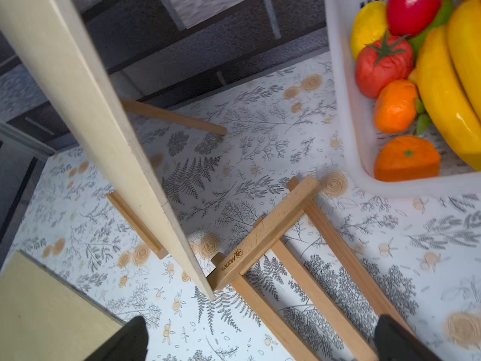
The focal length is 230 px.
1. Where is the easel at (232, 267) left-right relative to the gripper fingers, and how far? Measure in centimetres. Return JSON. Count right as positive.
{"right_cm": -3.7}
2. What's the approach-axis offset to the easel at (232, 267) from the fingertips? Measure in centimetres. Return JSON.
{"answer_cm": 16.3}
